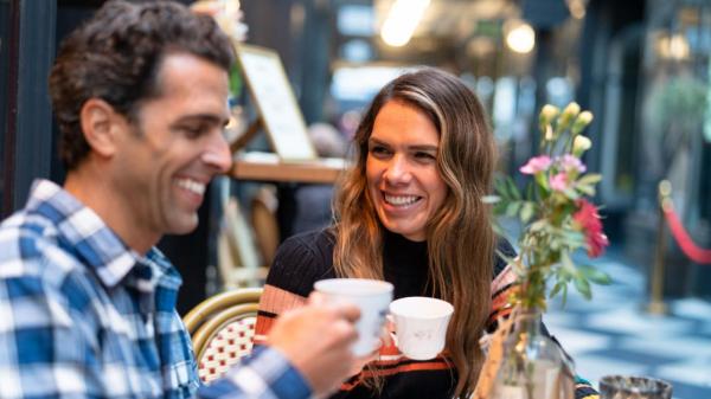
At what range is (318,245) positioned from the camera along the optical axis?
6.63 ft

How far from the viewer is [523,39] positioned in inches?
723

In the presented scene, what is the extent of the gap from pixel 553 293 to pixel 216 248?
3.65 metres

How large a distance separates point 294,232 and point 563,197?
3.48m

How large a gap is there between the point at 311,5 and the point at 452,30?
14.5 metres

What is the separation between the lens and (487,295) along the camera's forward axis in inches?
76.6

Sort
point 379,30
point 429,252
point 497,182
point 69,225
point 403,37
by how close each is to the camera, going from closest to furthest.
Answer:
point 69,225, point 497,182, point 429,252, point 403,37, point 379,30

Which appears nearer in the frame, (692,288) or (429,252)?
(429,252)

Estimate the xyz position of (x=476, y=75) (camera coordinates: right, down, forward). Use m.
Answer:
(3.88, -3.98, 28.75)

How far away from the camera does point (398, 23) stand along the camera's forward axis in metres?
16.5

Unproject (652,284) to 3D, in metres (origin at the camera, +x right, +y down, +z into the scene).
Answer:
(2.84, 0.82, 8.62)

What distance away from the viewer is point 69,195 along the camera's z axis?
3.48ft

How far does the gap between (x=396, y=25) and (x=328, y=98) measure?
91.2 inches

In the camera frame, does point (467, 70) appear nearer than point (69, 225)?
No

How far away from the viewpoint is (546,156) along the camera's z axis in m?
1.34

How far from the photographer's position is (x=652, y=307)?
828 centimetres

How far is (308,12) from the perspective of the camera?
1151 cm

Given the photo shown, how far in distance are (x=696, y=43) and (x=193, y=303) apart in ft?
25.9

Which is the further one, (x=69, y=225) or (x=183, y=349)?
(x=183, y=349)

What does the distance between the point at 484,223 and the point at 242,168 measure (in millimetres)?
1720

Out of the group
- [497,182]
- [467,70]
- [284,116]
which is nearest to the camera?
[497,182]

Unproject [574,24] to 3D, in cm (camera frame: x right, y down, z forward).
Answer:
(393, -315, 1617)

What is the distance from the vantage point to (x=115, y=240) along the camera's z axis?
1069mm
